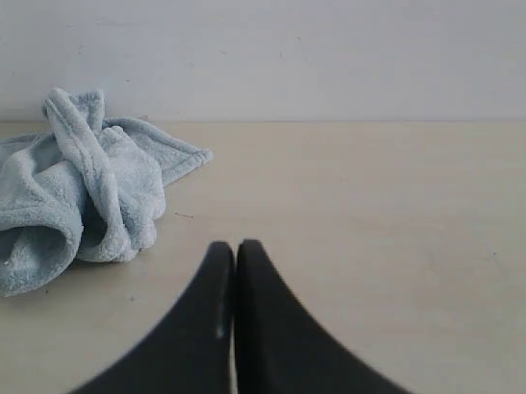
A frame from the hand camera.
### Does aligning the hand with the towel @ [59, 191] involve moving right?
no

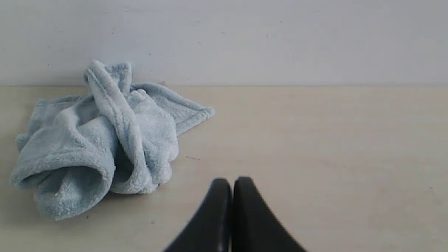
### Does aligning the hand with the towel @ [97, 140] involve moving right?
no

